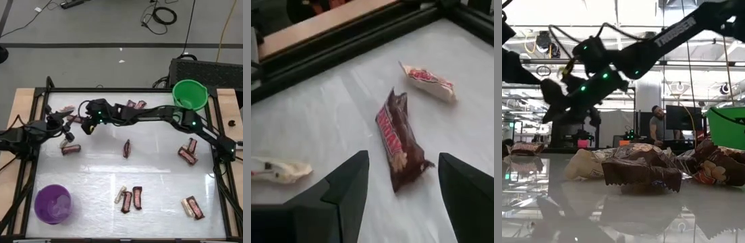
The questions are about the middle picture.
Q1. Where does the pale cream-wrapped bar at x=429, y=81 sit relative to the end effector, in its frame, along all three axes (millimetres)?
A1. Right 33 millimetres, up 18 millimetres, forward 120 millimetres.

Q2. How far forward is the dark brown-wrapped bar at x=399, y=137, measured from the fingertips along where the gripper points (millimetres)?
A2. ~60 millimetres.

